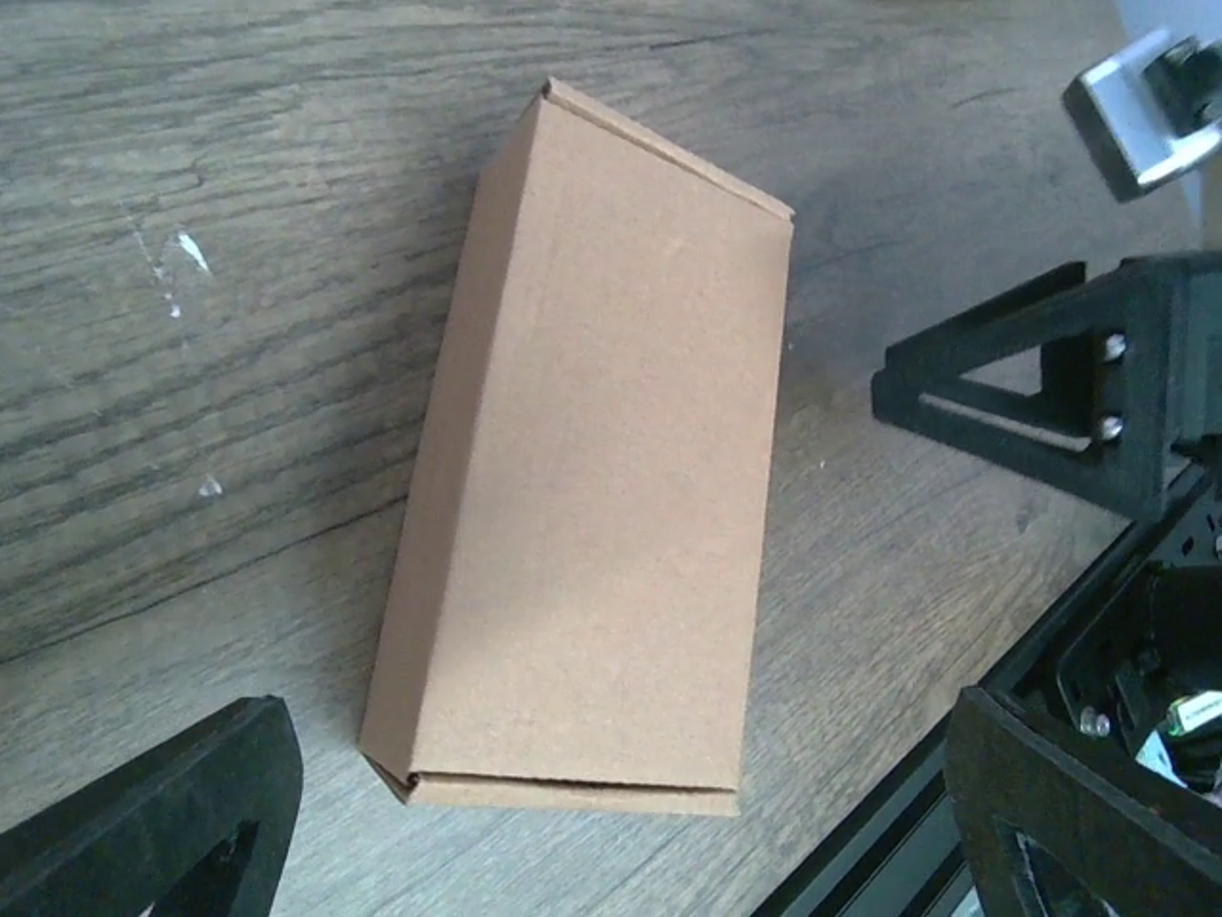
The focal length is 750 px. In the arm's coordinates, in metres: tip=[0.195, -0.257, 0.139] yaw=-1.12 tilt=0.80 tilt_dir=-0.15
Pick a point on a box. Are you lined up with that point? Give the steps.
Box: at (562, 663)
Spot straight below the gripper: (439, 688)
Offset right in the picture ~ 0.029 m
Offset up in the picture ~ 0.005 m
Picture right, in the arm's axes = (cos(yaw), sin(yaw)) = (cos(-1.12), sin(-1.12)) = (0.436, -0.900)
Picture up, in the arm's axes = (-sin(yaw), cos(yaw)) = (0.900, 0.436)
Move = offset right * picture right + offset up * picture up = 0.029 * (0.436, -0.900) + 0.005 * (0.900, 0.436) = (0.017, -0.024) m
Goal = tip + move = (0.195, -0.257) + (0.017, -0.024) = (0.212, -0.281) m
Length of the move = sqrt(0.017**2 + (-0.024)**2) = 0.029 m
Lined up (within 0.02 m)? 0.029 >= 0.02, so no
